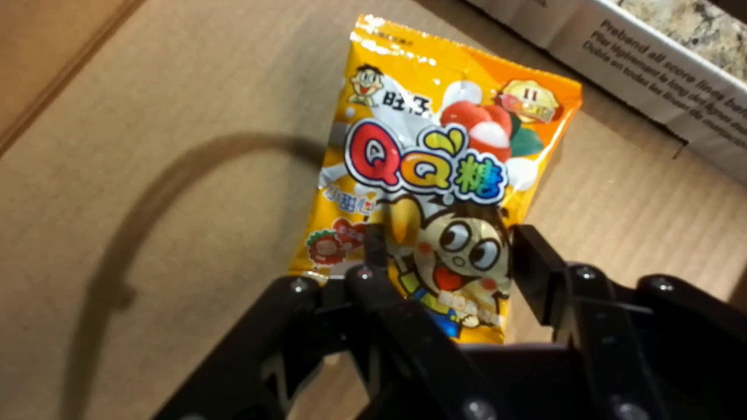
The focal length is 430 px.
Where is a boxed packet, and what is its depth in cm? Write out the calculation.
Pixel: (452, 117)
Edges: (326, 149), (525, 214)
Size in pixels = √((525 - 326)² + (214 - 149)²) = 209 px
Actual size ≈ 7.4 cm
Distance from the camera = focal length · actual size / size in pixels = 430 · 7.4 / 209 = 15.2 cm
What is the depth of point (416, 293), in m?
0.154
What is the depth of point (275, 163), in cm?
17.8
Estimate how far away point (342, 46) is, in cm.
18.6
